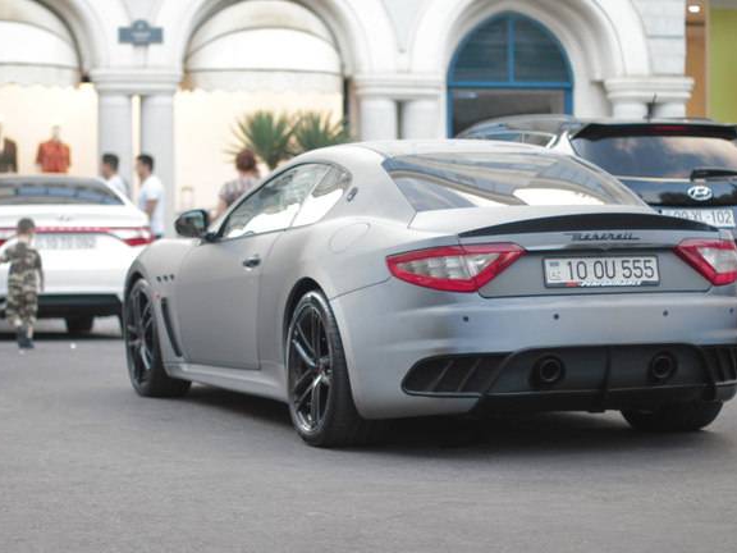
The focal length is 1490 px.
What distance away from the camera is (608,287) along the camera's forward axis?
610 cm

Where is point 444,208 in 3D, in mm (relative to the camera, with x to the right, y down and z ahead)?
(323, -291, 6336)

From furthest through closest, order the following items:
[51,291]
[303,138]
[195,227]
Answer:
1. [303,138]
2. [51,291]
3. [195,227]

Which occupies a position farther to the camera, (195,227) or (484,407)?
(195,227)

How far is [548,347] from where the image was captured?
5.94 metres

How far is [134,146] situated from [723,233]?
55.2 feet

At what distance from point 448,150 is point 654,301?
1.41 m

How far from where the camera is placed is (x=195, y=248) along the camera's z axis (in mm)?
8233

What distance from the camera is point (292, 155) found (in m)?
20.8

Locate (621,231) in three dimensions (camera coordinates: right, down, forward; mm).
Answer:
(1038, -187, 6136)

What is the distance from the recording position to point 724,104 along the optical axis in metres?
26.0

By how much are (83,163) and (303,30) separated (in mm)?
3880

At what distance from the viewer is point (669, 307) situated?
242 inches

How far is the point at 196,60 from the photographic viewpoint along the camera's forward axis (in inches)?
874

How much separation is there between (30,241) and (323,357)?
685cm

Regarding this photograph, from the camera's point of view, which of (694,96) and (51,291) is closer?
(51,291)

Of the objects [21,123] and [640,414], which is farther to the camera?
[21,123]

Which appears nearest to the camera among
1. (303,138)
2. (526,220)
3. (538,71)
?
(526,220)

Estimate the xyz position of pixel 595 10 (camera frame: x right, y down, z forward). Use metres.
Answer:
(3.63, -4.24, 23.87)

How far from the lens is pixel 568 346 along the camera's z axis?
19.6 feet

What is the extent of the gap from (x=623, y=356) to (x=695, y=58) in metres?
20.4

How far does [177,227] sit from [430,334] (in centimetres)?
266

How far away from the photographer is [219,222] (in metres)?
8.08
